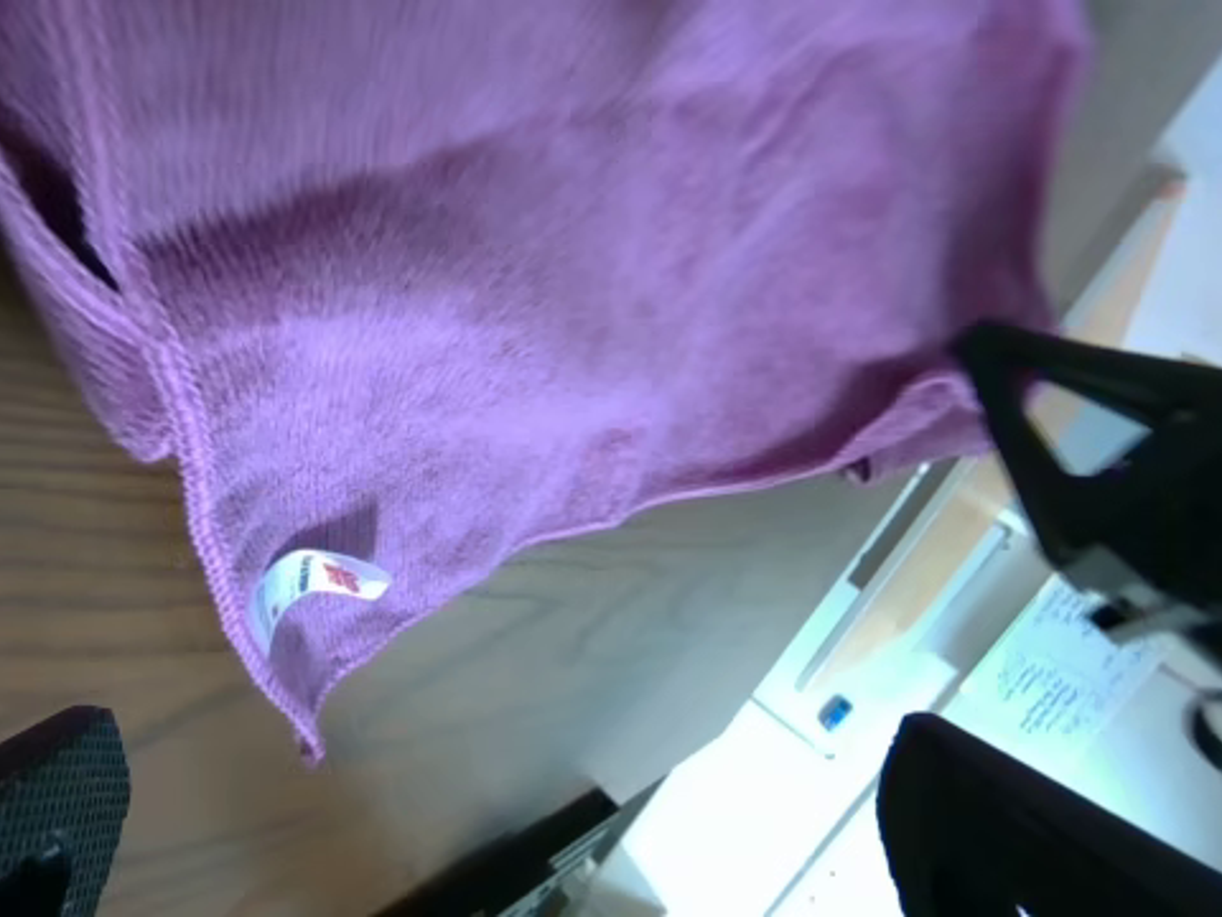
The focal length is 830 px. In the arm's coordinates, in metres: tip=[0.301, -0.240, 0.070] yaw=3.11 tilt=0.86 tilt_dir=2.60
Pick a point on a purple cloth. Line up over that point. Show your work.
Purple cloth: at (507, 268)
Going straight down, the gripper lands at: (190, 459)
Error right in the image ≈ 0.070 m
Error up in the image ≈ -0.001 m
Image right, in the arm's axes = (cos(yaw), sin(yaw)) = (cos(3.11), sin(3.11)) = (-1.000, 0.032)
Image up, in the arm's axes = (-sin(yaw), cos(yaw)) = (-0.032, -1.000)
Move = error right · image right + error up · image up = 0.070 · (-1.000, 0.032) + (-0.001) · (-0.032, -1.000) = (-0.070, 0.003) m
Target = tip + move = (0.301, -0.240) + (-0.070, 0.003) = (0.231, -0.237) m
Distance to move = √((-0.070)² + 0.003²) = 0.070 m
Lined up already (within 0.02 m)? 0.070 ≥ 0.02, so no
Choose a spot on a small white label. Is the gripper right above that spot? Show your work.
Small white label: at (311, 571)
Going straight down, the gripper lands at: (190, 459)
Error right in the image ≈ 0.019 m
Error up in the image ≈ -0.060 m
Image right, in the arm's axes = (cos(yaw), sin(yaw)) = (cos(3.11), sin(3.11)) = (-1.000, 0.032)
Image up, in the arm's axes = (-sin(yaw), cos(yaw)) = (-0.032, -1.000)
Move = error right · image right + error up · image up = 0.019 · (-1.000, 0.032) + (-0.060) · (-0.032, -1.000) = (-0.017, 0.061) m
Target = tip + move = (0.301, -0.240) + (-0.017, 0.061) = (0.284, -0.179) m
Distance to move = √((-0.017)² + 0.061²) = 0.063 m
Lined up (within 0.02 m)? 0.063 ≥ 0.02, so no
